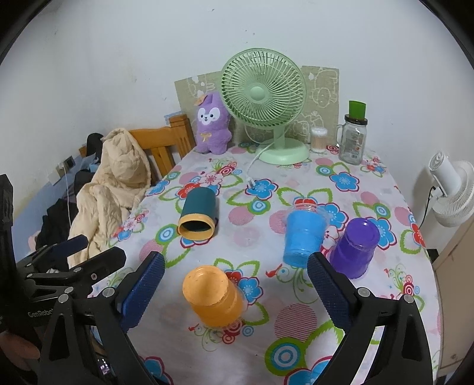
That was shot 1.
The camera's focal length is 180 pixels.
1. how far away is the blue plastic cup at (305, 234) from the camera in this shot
Around 24.6 cm
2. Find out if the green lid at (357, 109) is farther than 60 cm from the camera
No
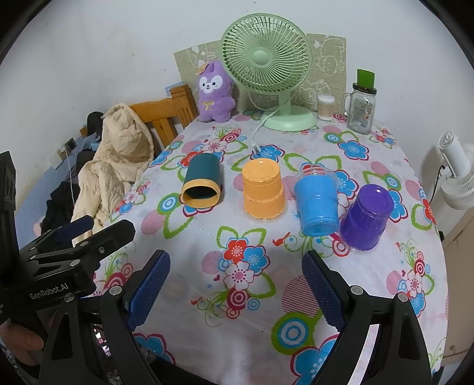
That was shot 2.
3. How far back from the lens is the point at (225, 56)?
Around 34.0 cm
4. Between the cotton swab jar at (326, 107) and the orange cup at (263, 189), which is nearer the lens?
The orange cup
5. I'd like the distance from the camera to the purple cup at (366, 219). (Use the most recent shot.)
Around 17.8 cm
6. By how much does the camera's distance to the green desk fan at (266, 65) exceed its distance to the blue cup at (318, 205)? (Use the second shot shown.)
Around 8.8 cm
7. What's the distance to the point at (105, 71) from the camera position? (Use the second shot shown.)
Around 55.2 cm
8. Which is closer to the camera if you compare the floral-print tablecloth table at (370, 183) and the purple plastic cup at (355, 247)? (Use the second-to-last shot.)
The purple plastic cup
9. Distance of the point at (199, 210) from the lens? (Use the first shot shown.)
Around 32.3 cm
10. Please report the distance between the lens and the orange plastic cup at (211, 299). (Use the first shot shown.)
Around 17.1 cm
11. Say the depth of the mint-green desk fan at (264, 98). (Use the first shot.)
Around 36.5 cm
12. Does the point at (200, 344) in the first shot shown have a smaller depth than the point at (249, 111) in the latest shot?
Yes
